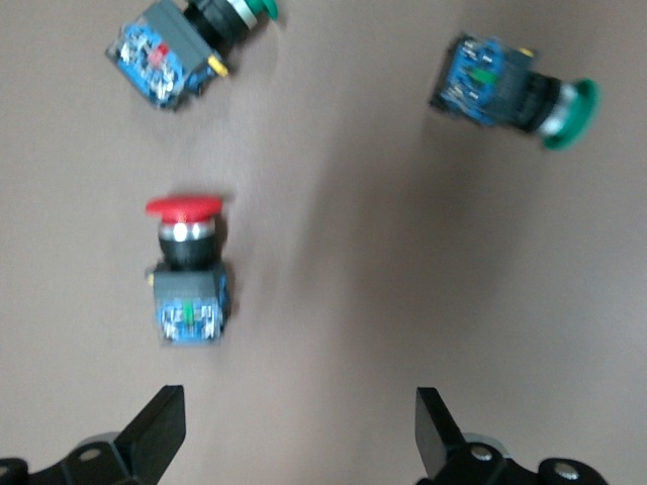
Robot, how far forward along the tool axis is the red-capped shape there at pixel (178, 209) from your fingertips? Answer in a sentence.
Counting only the direction the gripper points, the red-capped shape there at pixel (178, 209) is ahead of the jaw tips by 3.8 cm.

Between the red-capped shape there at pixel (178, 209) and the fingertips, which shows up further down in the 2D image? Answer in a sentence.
The fingertips are further down in the 2D image.

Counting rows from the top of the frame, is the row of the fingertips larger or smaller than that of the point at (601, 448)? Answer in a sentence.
The row number is smaller for the fingertips.

